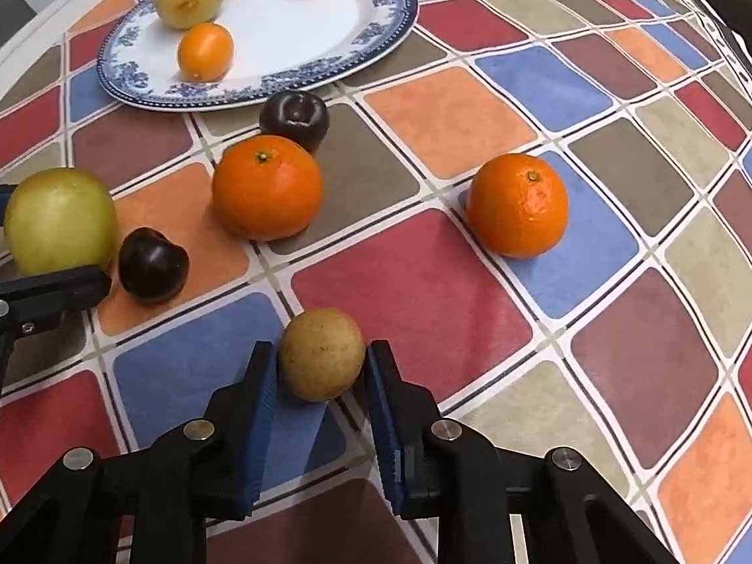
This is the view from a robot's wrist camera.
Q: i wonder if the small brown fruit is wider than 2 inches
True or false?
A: false
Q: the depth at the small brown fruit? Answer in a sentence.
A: The estimated depth of the small brown fruit from the camera is 4 inches.
